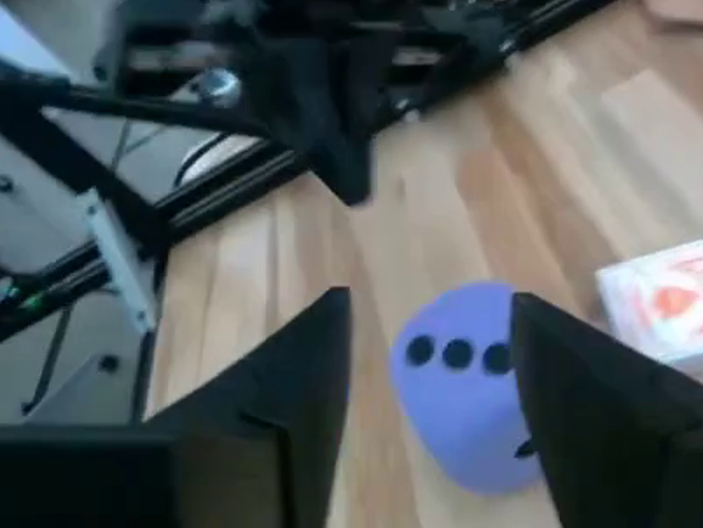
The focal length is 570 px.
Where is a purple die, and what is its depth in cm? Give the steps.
Pixel: (450, 359)
Edge pixels: (446, 295), (476, 490)
Size in the image = sqrt((476 - 446)^2 + (490 - 295)^2) = 197 px
Physical size ≈ 9.8 cm
Depth = focal length * physical size / size in the image = 570 * 9.8 / 197 = 28.4 cm
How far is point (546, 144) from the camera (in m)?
0.45
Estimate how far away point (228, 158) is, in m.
0.66
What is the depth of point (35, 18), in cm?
483.2
